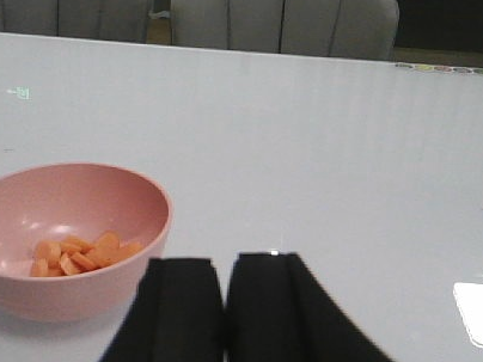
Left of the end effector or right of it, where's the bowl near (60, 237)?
Should be left.
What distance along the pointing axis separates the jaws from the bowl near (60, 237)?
Looks like 267 mm.
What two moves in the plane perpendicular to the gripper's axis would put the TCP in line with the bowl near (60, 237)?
Move 111 mm to the left and 140 mm down.
